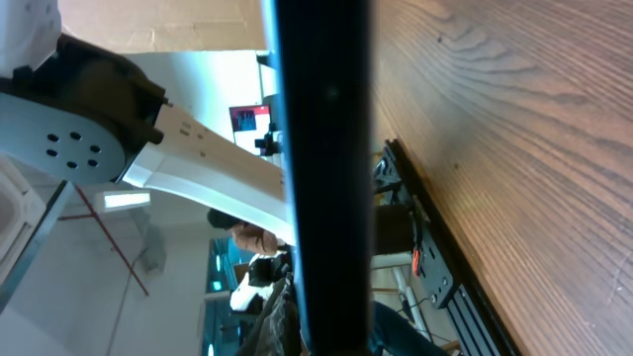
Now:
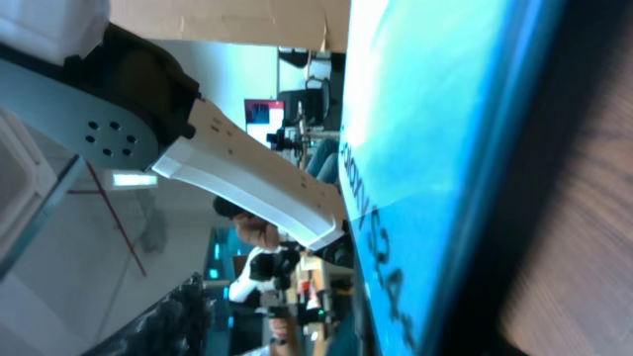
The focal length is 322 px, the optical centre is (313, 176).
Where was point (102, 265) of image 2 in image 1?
[102, 289]
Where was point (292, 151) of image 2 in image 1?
[281, 154]
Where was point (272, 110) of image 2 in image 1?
[258, 115]
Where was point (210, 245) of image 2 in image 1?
[210, 258]
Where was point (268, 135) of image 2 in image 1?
[256, 141]
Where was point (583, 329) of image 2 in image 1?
[571, 298]
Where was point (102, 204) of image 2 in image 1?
[96, 227]
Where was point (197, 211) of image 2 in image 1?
[193, 225]
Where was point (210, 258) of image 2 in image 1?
[212, 271]
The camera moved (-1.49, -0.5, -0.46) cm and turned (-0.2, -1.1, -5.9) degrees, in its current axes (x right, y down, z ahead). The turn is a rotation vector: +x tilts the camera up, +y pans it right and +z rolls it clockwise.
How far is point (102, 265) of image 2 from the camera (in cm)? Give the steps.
Match in image 1: (102, 289)
Lens distortion: small
With the camera's turn undone = (102, 289) rotated by (0.2, 1.1, 5.9) degrees = (101, 265)
Disparity in x = 101 - 102 = -1 px, too small to triangulate
Estimated depth ≈ 405.8 cm
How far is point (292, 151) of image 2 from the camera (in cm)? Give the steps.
Match in image 1: (281, 154)
Lens distortion: small
With the camera's turn undone = (281, 154) rotated by (0.2, 1.1, 5.9) degrees = (290, 150)
Disparity in x = 290 - 292 = -2 px, too small to triangulate
Estimated depth ≈ 299.4 cm
